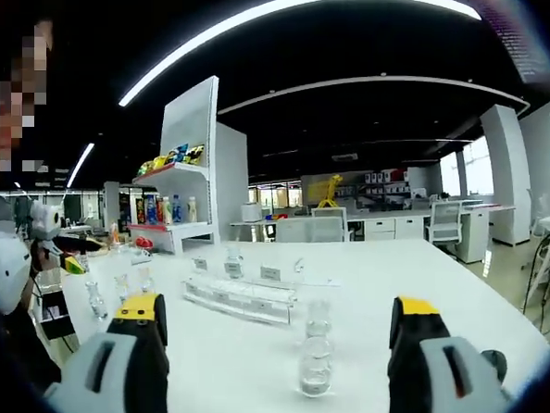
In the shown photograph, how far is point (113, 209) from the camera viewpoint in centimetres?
597.1

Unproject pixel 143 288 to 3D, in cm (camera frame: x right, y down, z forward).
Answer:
(-38.8, 24.0, 44.0)

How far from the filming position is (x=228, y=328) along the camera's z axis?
0.35 meters

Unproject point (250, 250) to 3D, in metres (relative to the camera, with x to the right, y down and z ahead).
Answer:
(-0.142, 0.254, 1.106)

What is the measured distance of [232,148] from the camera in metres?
3.65

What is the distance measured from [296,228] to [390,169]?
4498mm

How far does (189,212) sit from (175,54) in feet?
5.46

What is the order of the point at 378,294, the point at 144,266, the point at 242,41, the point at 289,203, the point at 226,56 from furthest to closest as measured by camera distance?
the point at 289,203 > the point at 226,56 > the point at 242,41 > the point at 144,266 > the point at 378,294

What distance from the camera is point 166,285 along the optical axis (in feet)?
1.85

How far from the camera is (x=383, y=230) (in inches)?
85.21

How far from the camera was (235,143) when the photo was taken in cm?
373.6

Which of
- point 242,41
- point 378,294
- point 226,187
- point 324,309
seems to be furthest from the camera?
point 226,187

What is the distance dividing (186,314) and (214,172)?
1101mm

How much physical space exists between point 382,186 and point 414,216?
2.93 metres

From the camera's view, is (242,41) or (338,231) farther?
(242,41)

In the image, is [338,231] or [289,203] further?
[289,203]

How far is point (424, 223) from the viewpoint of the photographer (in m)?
1.99

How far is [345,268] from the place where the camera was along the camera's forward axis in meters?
0.68

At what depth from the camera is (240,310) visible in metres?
0.41

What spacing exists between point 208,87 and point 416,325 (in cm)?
173.1

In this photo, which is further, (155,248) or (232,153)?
(232,153)

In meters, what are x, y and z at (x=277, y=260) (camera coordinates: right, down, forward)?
(0.010, 0.246, 0.866)

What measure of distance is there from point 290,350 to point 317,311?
0.313ft
